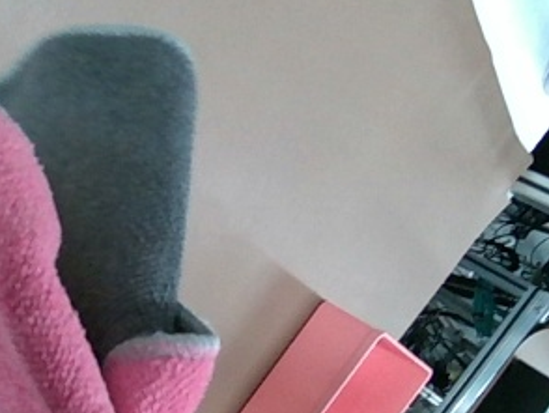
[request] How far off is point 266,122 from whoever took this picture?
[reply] 29.7 inches.
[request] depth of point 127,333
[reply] 6.2 inches.
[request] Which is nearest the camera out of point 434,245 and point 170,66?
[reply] Point 170,66.
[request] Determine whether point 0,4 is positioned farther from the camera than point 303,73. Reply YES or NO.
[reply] NO.
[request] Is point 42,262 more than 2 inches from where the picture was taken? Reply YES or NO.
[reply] YES.
